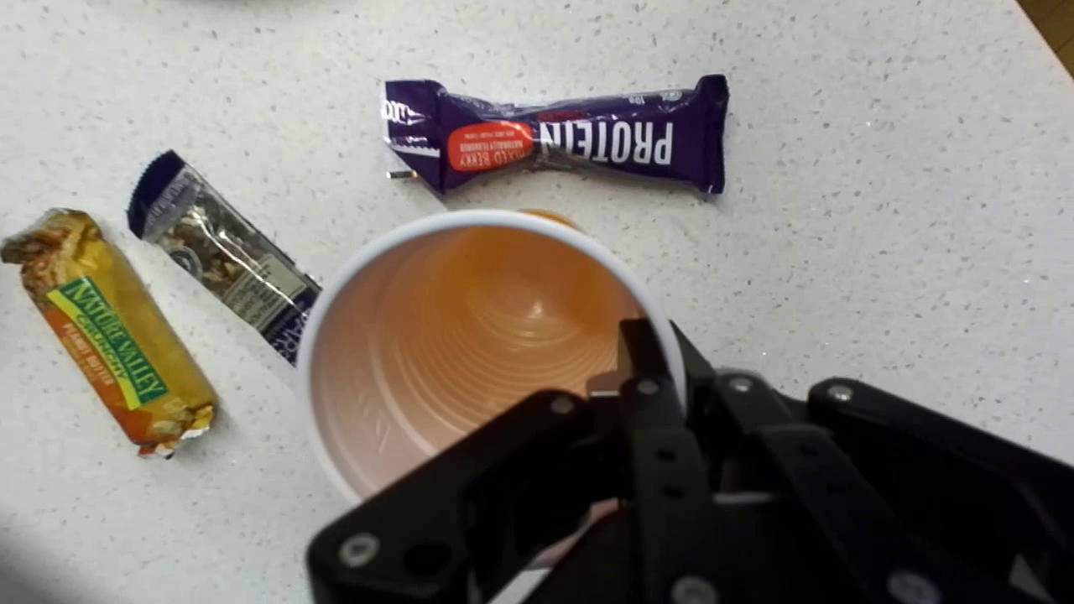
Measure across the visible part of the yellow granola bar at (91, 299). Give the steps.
True size ≈ 12.3 cm
Edge pixels: (35, 221), (192, 438)
Size in the image = √((192 - 35)² + (438 - 221)²) = 268 px
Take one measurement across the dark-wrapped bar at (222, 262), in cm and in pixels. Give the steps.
True size ≈ 3.6 cm
Edge pixels: (203, 285), (253, 226)
Size in the image = √((253 - 203)² + (285 - 226)²) = 77 px
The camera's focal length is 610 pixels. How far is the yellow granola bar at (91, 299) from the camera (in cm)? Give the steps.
Depth = focal length × true size / size in the image = 610 × 12.3 / 268 = 28.0 cm
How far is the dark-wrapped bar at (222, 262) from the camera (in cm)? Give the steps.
Depth = focal length × true size / size in the image = 610 × 3.6 / 77 = 28.5 cm
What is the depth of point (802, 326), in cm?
29.7
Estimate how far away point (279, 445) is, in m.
0.330
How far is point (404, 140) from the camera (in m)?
0.258
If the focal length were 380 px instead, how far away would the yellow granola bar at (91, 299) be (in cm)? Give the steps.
Depth = focal length × true size / size in the image = 380 × 12.3 / 268 = 17.4 cm
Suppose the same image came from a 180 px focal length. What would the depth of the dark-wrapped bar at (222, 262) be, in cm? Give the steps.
Depth = focal length × true size / size in the image = 180 × 3.6 / 77 = 8.4 cm
